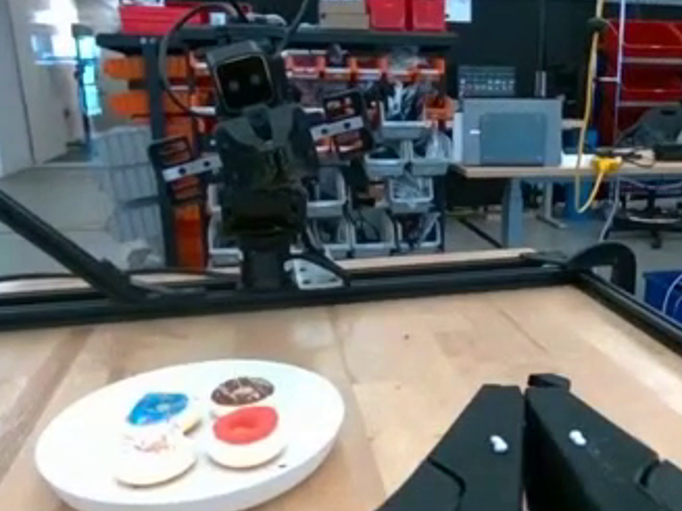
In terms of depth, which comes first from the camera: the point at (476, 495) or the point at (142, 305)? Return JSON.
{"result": "point at (476, 495)"}

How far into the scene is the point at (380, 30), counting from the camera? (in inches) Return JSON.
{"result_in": 89}

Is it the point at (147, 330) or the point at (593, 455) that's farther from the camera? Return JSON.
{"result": "point at (147, 330)"}

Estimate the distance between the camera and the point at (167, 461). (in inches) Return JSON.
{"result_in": 17}

